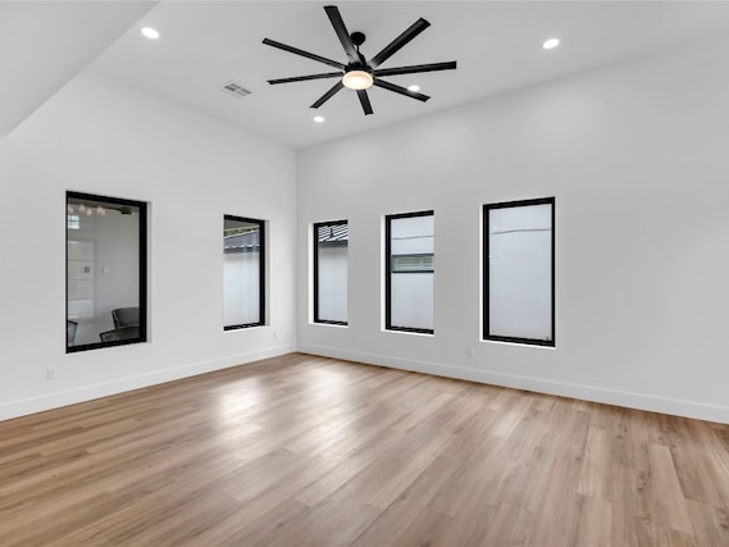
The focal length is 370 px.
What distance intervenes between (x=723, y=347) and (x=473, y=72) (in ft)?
12.3

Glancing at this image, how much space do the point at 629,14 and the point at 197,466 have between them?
5.10 m

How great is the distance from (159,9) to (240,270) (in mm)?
3687

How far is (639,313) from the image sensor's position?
3.81 metres

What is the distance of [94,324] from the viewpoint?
4337 millimetres

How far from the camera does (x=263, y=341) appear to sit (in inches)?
240

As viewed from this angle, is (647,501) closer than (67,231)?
Yes

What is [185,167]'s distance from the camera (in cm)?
503

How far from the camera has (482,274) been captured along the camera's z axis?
485 centimetres

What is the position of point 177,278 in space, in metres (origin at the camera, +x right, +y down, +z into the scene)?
(-2.52, 0.07, 4.93)

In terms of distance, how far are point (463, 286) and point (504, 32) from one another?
2857 mm

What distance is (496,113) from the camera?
4.69 meters

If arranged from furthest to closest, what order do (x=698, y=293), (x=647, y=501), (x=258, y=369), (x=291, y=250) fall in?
(x=291, y=250) > (x=258, y=369) > (x=698, y=293) > (x=647, y=501)

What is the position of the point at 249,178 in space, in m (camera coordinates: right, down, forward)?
(-1.85, -1.52, 5.87)

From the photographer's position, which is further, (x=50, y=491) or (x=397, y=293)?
(x=397, y=293)

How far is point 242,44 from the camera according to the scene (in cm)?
361

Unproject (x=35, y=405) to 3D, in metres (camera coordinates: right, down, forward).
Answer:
(-3.30, 1.32, 3.67)

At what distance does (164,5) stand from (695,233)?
528cm

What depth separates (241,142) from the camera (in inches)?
226

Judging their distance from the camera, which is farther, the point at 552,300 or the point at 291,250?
the point at 291,250

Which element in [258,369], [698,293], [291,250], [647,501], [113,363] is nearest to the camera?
[647,501]

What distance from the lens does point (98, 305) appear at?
14.5 feet

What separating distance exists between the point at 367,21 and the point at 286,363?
4629 millimetres
